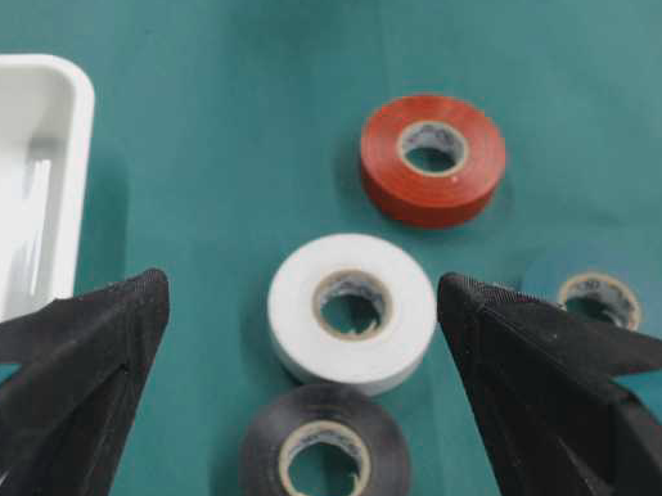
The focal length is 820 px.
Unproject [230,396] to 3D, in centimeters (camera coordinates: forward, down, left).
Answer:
(36.5, 6.7, 4.5)

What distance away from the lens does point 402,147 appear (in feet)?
1.42

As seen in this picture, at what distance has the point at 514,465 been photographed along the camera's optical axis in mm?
130

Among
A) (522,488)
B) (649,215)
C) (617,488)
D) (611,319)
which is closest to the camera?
(617,488)

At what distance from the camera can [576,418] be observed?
0.335ft

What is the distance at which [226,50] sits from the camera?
1.564 ft

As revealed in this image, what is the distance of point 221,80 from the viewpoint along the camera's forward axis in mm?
464

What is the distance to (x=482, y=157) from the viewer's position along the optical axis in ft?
1.38

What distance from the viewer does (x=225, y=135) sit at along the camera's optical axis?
0.44m

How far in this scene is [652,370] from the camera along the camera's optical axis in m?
0.10

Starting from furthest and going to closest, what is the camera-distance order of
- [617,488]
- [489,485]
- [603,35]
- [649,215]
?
[603,35]
[649,215]
[489,485]
[617,488]

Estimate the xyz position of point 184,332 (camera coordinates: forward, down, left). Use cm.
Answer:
(38.0, 3.9, 6.9)

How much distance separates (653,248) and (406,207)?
0.13 metres

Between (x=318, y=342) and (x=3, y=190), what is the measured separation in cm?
18.5

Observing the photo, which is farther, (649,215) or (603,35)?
(603,35)

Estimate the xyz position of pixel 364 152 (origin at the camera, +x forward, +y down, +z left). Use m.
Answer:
(0.419, -0.049, -0.017)

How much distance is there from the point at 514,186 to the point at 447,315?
0.940 ft

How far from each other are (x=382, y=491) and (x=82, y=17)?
1.079 ft

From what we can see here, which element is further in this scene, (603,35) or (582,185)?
(603,35)

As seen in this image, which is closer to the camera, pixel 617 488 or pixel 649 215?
pixel 617 488

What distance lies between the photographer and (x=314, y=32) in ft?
1.60

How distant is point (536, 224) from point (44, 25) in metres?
0.30

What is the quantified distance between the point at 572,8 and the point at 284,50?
0.18m
